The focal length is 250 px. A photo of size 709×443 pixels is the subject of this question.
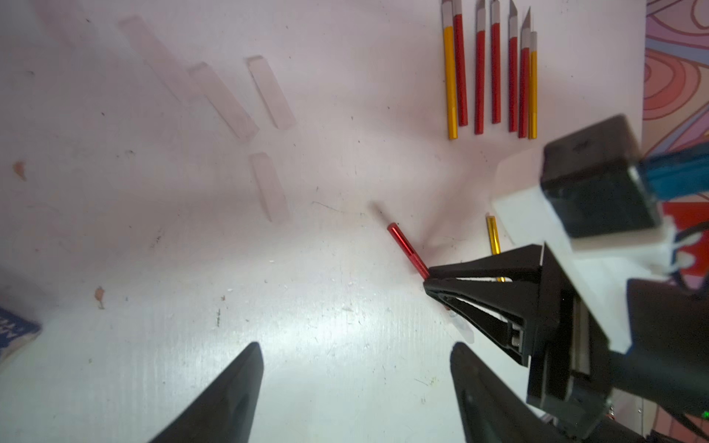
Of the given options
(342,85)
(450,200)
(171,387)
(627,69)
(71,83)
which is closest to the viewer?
(71,83)

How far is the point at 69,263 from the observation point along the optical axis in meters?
0.12

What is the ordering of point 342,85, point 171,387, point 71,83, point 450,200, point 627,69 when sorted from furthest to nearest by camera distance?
point 627,69, point 450,200, point 342,85, point 171,387, point 71,83

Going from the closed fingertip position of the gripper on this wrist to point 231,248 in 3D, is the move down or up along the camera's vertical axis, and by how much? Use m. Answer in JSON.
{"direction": "up", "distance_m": 0.033}

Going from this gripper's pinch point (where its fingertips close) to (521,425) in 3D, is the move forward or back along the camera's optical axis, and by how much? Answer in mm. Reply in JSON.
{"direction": "back", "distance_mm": 36}

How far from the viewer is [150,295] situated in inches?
5.29

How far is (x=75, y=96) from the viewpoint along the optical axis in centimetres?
11.9

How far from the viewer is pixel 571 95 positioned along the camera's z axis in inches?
13.56

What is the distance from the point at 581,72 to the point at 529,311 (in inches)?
15.38

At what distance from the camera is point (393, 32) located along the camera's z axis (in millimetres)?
203

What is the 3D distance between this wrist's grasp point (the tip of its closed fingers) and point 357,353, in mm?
113

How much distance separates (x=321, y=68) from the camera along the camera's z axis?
0.576ft

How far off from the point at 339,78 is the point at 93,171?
152 millimetres

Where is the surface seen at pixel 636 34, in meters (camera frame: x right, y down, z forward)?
(0.508, -0.312, 0.447)

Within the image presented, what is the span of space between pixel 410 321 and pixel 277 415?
0.397 ft

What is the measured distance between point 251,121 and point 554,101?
378 millimetres

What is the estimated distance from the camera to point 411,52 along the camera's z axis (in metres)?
0.21

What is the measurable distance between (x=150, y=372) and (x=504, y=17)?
417mm

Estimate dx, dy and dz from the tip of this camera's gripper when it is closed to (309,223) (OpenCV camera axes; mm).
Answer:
(-33, -47, 80)

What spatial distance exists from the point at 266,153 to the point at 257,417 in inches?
6.38

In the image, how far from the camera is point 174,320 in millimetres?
140

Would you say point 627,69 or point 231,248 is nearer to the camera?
point 231,248

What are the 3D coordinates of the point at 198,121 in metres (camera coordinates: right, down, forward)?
(-0.090, -0.052, 0.143)

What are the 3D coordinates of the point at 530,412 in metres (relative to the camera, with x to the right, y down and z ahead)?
(0.044, 0.046, 0.063)

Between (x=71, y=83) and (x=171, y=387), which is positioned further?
(x=171, y=387)

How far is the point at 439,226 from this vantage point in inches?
9.19

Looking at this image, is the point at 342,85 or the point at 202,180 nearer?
the point at 202,180
